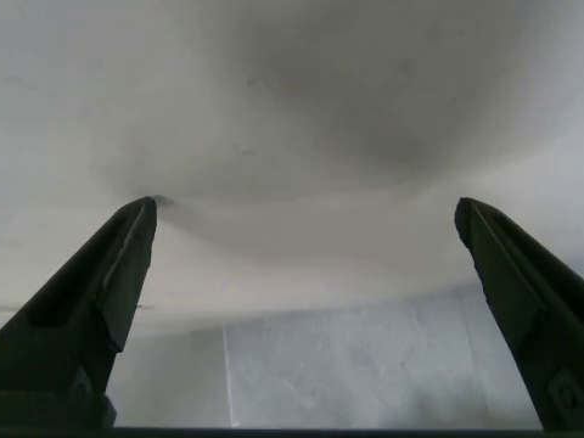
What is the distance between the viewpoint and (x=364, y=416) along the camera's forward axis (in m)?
0.720

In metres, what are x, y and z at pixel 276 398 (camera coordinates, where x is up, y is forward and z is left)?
(-0.382, 0.845, 0.033)

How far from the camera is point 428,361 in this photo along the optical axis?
66.8 cm

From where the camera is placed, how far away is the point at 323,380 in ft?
2.571

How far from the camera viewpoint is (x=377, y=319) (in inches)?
28.62

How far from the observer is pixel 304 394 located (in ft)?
2.637

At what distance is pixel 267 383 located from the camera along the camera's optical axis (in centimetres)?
86.7

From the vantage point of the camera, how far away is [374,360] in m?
0.726

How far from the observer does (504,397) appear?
59.3 centimetres

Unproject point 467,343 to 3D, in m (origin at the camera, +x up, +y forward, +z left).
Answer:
(-0.197, 0.635, -0.277)

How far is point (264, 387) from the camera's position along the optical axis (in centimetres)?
87.0
